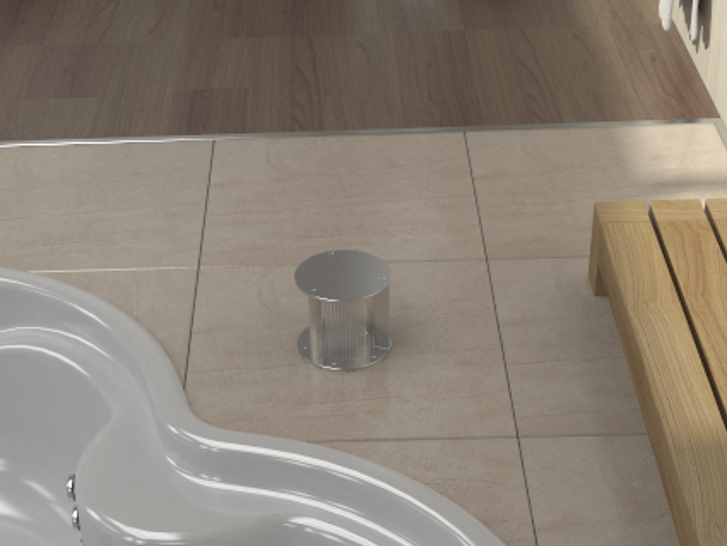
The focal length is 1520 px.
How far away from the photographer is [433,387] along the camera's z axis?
91.6 inches

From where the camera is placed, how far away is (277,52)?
11.2 ft

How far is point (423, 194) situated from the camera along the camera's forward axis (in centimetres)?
285

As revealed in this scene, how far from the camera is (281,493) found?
2.18 meters

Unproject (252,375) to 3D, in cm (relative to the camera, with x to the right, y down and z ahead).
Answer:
(-17, 16, 236)

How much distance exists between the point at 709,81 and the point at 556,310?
2.97ft

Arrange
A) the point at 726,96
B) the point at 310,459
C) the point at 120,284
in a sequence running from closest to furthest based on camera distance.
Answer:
the point at 310,459
the point at 120,284
the point at 726,96

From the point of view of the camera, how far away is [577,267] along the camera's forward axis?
2.62 meters

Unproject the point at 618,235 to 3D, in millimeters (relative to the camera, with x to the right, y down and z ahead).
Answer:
(400, -58, 2436)

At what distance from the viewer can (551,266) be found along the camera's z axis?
8.61ft

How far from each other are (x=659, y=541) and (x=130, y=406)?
0.85 metres

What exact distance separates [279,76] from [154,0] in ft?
1.82

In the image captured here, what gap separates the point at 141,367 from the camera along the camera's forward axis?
2.36 m

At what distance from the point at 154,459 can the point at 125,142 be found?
98 cm

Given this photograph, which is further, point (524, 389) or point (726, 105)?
point (726, 105)

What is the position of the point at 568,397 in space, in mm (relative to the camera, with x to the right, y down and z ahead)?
(308, 189, 2302)

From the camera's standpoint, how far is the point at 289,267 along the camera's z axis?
2634 millimetres

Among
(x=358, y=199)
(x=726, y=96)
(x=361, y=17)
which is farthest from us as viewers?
(x=361, y=17)

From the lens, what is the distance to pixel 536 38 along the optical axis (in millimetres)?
3451

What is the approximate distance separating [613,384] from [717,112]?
0.98 metres

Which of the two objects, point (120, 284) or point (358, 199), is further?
point (358, 199)

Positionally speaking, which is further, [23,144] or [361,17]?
[361,17]

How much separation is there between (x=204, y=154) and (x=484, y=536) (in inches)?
49.2
